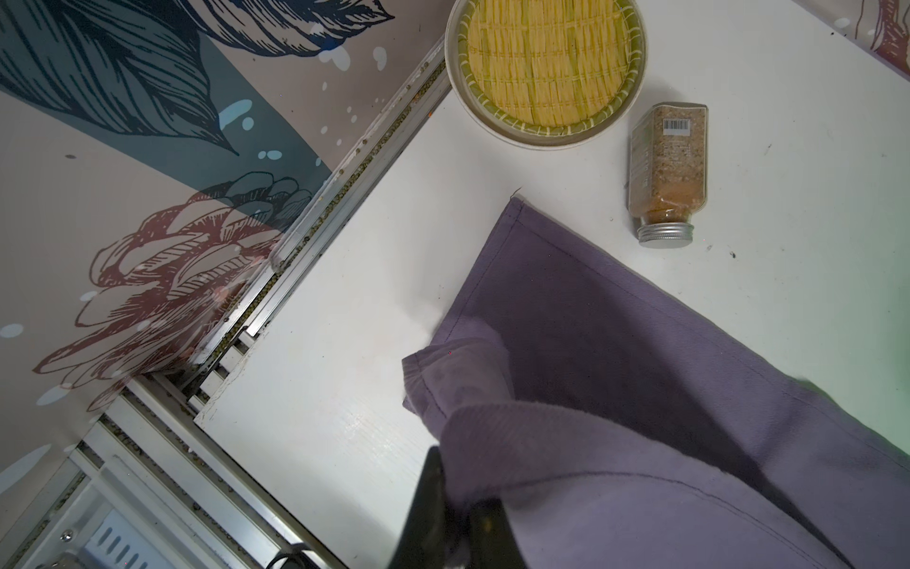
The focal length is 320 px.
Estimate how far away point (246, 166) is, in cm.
27.4
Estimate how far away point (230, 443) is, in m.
0.304
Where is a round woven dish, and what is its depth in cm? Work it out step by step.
Location: (547, 64)
Edge pixels: (448, 74), (643, 74)
Size in the image = 643 - 448 = 195 px
Actual size: about 18.8 cm
Depth = focal length * actual size / size in the image = 320 * 18.8 / 195 = 30.9 cm
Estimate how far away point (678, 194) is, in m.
0.272
